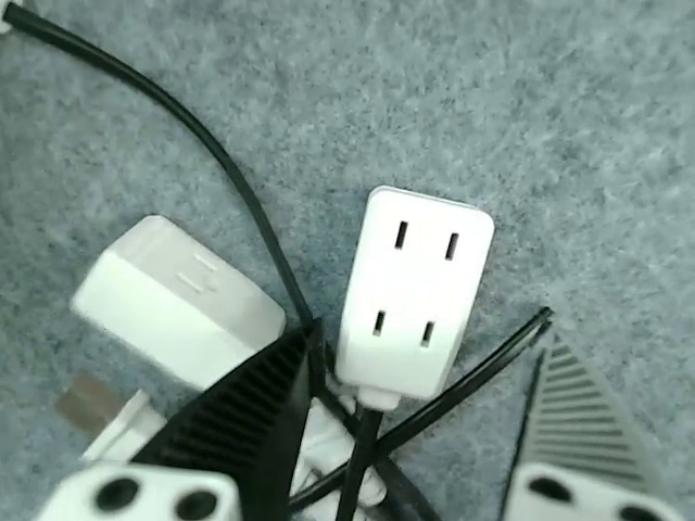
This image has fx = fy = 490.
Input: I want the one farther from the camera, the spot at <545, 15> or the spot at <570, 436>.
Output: The spot at <545, 15>
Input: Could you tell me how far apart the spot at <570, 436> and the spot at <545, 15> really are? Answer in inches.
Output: 3.5 inches
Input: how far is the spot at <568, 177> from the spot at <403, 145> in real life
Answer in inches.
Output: 1.6 inches
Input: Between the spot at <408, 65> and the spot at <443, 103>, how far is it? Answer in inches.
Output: 0.5 inches
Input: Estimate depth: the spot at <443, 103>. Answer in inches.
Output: 4.7 inches
